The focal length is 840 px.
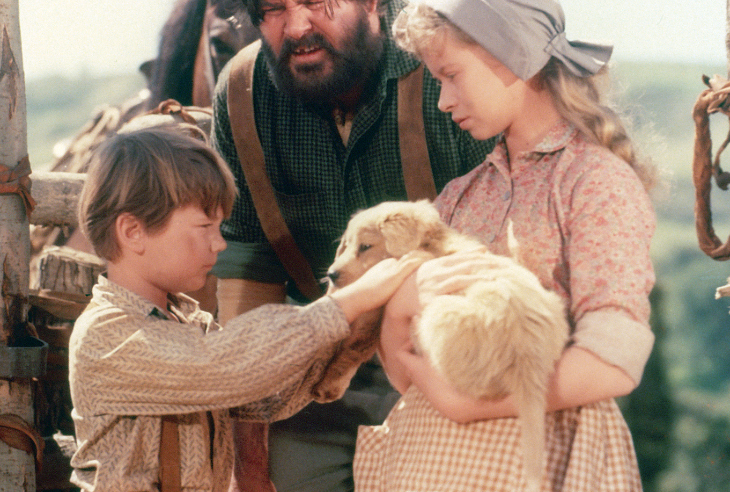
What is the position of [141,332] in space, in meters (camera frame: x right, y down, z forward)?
(-0.65, 0.25, 2.43)

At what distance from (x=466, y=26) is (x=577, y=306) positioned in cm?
86

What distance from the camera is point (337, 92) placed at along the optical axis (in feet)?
10.7

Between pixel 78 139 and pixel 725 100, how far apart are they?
15.2 feet

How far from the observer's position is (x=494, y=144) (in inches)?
119

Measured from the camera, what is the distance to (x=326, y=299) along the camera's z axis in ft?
8.14

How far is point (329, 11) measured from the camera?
3.16m

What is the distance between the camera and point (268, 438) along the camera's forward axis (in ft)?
10.8

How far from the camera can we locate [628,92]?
9.05ft

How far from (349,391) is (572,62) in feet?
5.39

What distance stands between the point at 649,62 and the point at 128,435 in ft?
7.98

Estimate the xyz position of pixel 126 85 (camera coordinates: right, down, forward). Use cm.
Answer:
(-732, -492, 2525)

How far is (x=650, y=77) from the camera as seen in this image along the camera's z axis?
5278 mm

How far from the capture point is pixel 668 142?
280cm

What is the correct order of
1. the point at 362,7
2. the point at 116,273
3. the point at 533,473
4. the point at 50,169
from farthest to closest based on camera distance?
the point at 50,169 → the point at 362,7 → the point at 116,273 → the point at 533,473

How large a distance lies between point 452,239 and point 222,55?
2734 mm

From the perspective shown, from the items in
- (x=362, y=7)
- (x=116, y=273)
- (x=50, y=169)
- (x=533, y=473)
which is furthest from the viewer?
(x=50, y=169)

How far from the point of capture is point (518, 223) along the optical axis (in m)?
2.52

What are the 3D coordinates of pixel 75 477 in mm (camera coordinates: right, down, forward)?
(-902, 721, 2586)

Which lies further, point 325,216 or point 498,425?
point 325,216

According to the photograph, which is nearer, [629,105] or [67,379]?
[629,105]

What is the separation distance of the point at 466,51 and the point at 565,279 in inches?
28.4

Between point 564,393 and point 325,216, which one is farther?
point 325,216
